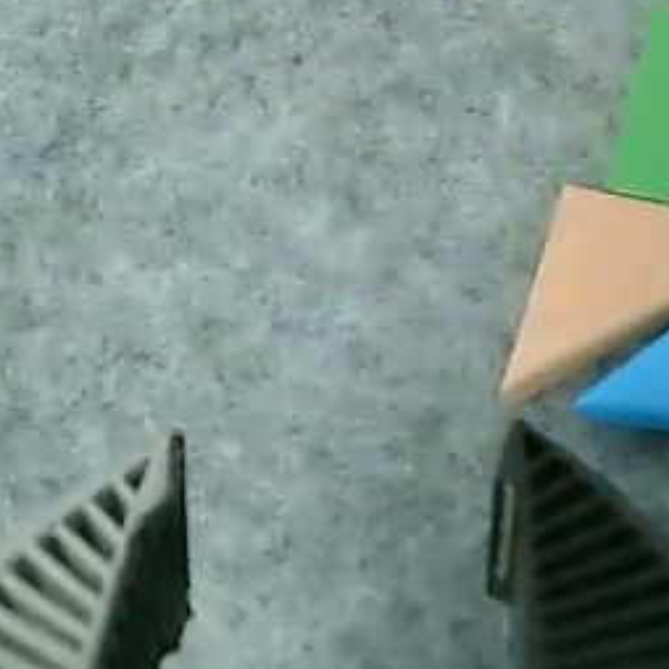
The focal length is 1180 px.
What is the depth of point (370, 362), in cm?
17.2
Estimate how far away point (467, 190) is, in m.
0.181
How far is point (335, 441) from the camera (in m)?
0.169
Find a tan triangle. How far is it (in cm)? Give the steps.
Pixel: (630, 277)
Endpoints: (570, 185), (657, 329)
Size in the image = √((657 − 570)² + (329 − 185)²) = 168 px
Actual size ≈ 2.3 cm
Distance from the camera = focal length × actual size / size in the image = 1180 × 2.3 / 168 = 16.2 cm
